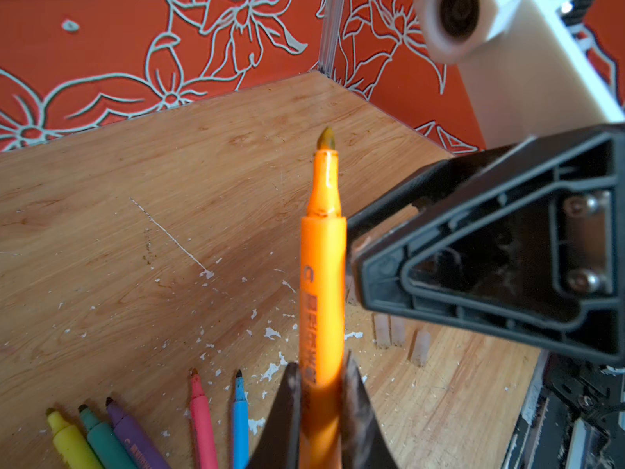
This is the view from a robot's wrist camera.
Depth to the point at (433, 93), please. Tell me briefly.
Looks like 623 mm.

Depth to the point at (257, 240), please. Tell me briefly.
The depth is 373 mm.

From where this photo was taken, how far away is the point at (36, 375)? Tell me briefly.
Approximately 253 mm.

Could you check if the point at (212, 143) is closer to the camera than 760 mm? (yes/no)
yes

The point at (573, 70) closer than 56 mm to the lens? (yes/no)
no

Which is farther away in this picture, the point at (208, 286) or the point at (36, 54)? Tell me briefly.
I'd go with the point at (36, 54).

